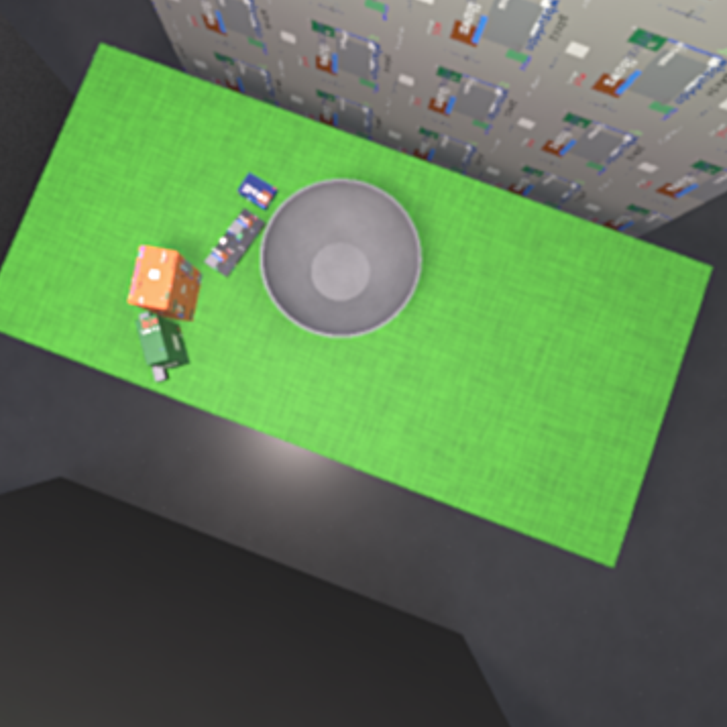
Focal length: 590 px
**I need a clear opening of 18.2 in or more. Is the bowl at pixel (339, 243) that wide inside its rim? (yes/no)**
No

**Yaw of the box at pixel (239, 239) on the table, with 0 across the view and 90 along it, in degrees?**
55 deg

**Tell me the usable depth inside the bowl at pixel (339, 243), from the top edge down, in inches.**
3.9 in

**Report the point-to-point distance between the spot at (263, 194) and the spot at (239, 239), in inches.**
3.2 in

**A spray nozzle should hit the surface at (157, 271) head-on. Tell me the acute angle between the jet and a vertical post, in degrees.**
0 deg

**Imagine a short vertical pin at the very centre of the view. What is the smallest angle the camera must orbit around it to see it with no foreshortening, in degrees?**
86 deg

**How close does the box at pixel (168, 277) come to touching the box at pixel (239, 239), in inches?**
0.7 in

